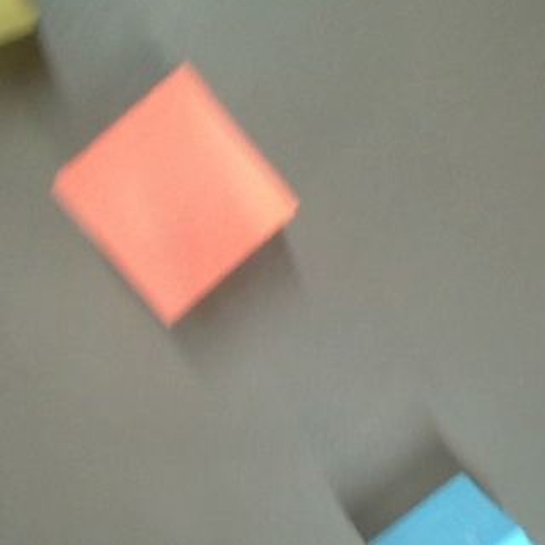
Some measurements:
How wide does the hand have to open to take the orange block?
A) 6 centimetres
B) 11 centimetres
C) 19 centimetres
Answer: A)
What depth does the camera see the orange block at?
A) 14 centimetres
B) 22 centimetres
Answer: B)
